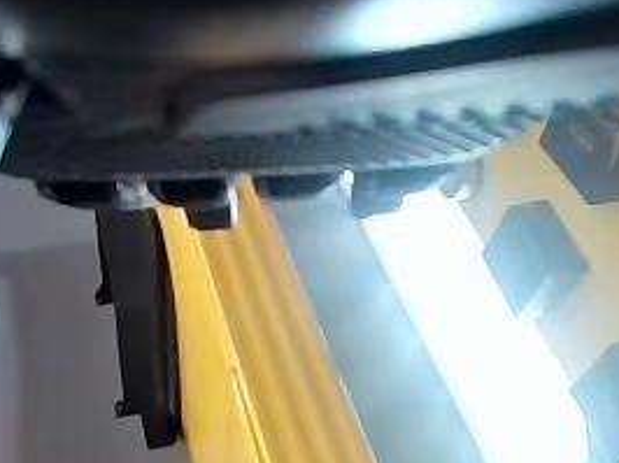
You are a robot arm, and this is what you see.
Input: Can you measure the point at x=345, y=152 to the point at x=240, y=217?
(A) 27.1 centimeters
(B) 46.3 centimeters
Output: A
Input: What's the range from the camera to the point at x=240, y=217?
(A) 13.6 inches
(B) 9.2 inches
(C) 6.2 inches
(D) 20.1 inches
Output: A
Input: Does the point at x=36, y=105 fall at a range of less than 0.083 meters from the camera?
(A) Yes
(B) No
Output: A
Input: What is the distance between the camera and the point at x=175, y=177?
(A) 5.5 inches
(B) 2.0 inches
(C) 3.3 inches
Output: C
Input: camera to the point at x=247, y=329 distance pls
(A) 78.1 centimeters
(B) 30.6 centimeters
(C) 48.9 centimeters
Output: B
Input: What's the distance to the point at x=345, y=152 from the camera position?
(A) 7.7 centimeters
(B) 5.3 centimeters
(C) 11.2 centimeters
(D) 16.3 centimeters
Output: A
